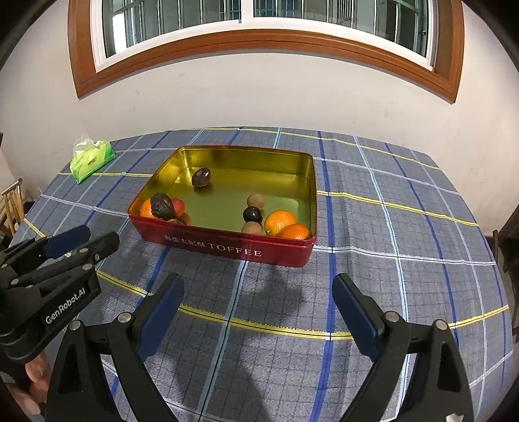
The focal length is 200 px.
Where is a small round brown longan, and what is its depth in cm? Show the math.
Location: (251, 227)
Endpoints: (242, 226), (262, 228)
Size in the image = √((262 - 242)² + (228 - 226)²) = 20 px
Real size ≈ 2.3 cm
Depth = focal length × real size / size in the image = 200 × 2.3 / 20 = 23.0 cm
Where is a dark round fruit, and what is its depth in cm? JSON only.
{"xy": [162, 210], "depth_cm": 21.9}
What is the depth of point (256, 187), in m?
0.32
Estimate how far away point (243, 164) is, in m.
0.34
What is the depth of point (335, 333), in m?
0.17
